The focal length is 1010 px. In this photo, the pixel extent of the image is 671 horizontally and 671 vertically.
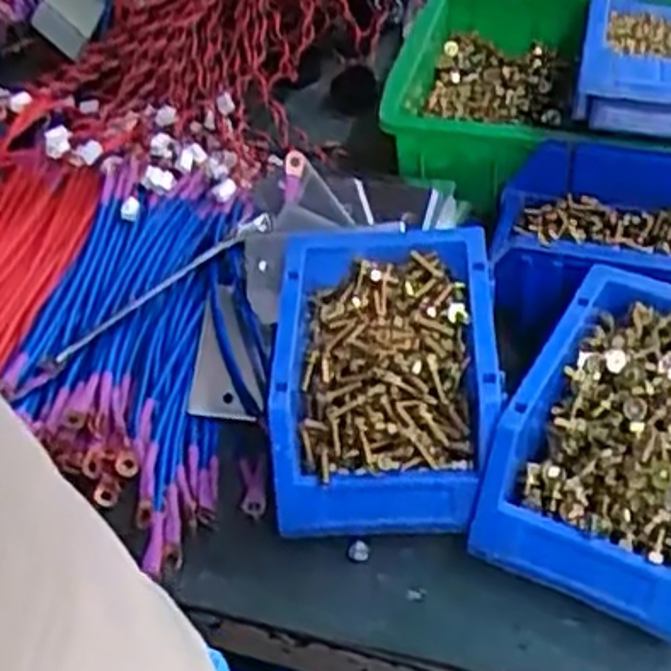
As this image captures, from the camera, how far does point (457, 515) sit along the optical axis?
0.465 m

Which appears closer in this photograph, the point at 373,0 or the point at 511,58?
the point at 511,58

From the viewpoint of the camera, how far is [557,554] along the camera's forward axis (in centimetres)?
44.1

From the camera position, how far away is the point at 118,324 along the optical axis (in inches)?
22.66

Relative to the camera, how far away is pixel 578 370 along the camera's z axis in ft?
1.539

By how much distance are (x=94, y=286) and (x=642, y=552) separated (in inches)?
14.09

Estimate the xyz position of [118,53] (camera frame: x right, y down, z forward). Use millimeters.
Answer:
(-147, -190, 680)

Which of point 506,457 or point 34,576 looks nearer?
point 34,576

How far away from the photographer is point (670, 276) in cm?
49.5

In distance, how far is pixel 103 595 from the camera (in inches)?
10.65

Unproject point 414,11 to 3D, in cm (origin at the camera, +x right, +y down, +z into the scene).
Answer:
(6.1, -25.1, 77.0)

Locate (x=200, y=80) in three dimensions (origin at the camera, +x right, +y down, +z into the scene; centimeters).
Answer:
(-9.2, -17.3, 68.4)

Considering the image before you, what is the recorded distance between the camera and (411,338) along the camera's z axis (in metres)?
0.489

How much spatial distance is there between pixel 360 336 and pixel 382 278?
0.041 m

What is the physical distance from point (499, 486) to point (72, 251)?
32.8 centimetres

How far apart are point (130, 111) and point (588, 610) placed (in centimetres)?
43.3

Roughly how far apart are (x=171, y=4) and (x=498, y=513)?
0.424m

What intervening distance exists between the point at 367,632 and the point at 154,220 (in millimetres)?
300

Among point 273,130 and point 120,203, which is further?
point 273,130

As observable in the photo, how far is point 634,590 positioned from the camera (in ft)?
1.399

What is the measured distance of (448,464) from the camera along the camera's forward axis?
18.46 inches

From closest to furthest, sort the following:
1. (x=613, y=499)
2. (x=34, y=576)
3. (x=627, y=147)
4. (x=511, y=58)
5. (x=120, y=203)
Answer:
(x=34, y=576)
(x=613, y=499)
(x=627, y=147)
(x=120, y=203)
(x=511, y=58)

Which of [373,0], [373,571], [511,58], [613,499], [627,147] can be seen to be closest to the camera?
[613,499]
